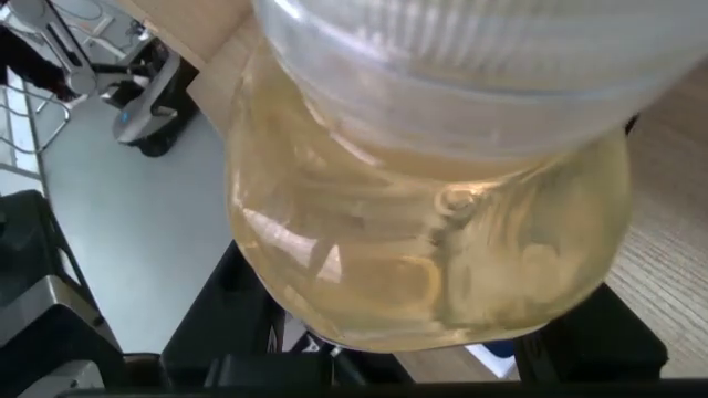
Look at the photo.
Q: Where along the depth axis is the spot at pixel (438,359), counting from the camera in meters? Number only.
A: 0.34
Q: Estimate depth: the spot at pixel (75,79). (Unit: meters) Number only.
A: 1.55
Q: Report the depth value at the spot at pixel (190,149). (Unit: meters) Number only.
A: 1.78
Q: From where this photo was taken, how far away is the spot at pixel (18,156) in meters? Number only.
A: 2.35
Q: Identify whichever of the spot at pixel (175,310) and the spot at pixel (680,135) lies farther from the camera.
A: spot at pixel (175,310)
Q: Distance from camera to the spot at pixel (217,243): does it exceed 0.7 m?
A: Yes.
